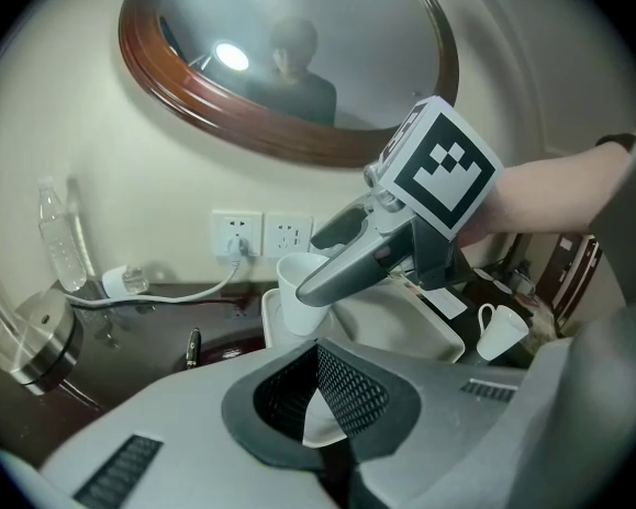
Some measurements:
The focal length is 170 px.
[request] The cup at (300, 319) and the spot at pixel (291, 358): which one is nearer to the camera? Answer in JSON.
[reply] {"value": "spot at pixel (291, 358)"}
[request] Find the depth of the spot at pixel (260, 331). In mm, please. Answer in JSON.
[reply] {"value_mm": 228}
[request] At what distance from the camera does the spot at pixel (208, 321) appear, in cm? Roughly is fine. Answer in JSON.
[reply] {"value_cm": 22}
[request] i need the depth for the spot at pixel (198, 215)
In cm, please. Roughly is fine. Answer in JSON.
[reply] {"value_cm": 25}
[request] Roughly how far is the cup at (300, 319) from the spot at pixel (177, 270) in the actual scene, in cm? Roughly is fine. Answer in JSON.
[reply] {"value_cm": 27}
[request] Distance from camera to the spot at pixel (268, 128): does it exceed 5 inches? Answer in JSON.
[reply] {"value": true}
